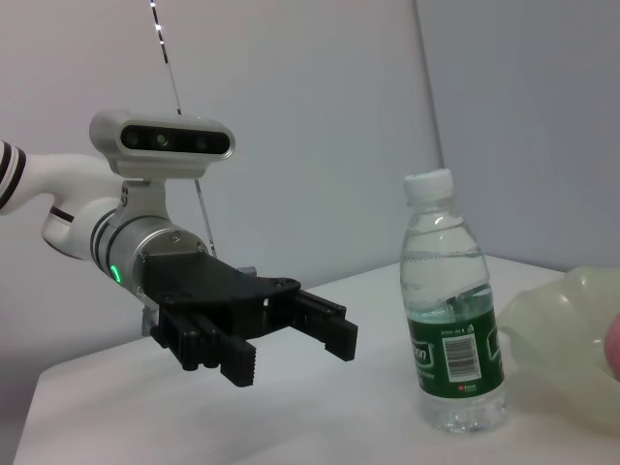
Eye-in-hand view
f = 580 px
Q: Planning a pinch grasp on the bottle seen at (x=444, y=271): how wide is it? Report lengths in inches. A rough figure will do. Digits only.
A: 2
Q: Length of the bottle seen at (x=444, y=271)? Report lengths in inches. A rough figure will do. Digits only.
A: 7
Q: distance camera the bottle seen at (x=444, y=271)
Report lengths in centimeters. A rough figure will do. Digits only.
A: 38
